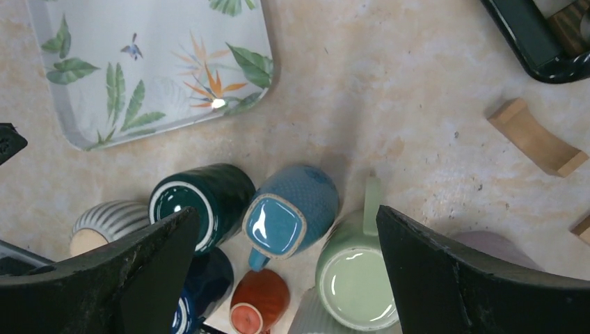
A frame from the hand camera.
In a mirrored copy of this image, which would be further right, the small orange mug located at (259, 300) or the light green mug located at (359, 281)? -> the small orange mug
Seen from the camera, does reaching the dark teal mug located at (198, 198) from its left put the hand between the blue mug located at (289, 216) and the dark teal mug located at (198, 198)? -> no
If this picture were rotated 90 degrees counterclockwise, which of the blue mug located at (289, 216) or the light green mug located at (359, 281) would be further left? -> the blue mug
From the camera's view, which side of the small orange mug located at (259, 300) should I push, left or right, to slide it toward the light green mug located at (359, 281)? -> left
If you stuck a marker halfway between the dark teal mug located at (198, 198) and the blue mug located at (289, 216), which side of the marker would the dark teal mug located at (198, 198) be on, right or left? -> left
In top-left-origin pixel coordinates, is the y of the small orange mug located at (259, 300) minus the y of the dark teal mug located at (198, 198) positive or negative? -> positive
